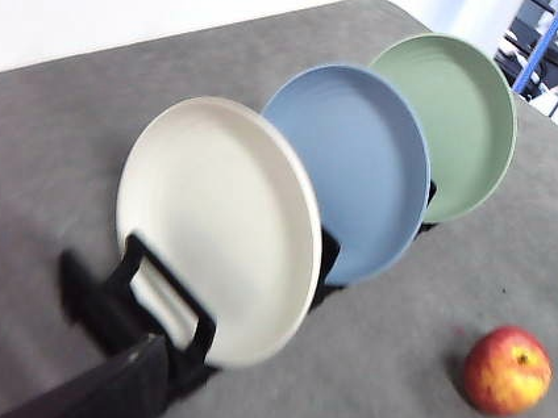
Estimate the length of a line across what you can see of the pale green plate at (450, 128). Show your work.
True size ~ 18.7 cm
Opposite edges: (425, 35), (483, 201)
Size in pixels = sqrt((483 - 425)**2 + (201 - 35)**2) = 176 px
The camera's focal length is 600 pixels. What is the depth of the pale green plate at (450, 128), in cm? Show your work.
Distance from the camera = focal length * true size / size in pixels = 600 * 18.7 / 176 = 63.8 cm
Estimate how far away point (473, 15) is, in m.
1.452
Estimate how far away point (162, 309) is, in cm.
50.2
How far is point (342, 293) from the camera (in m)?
0.598
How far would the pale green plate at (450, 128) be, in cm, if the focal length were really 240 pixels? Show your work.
Distance from the camera = focal length * true size / size in pixels = 240 * 18.7 / 176 = 25.5 cm
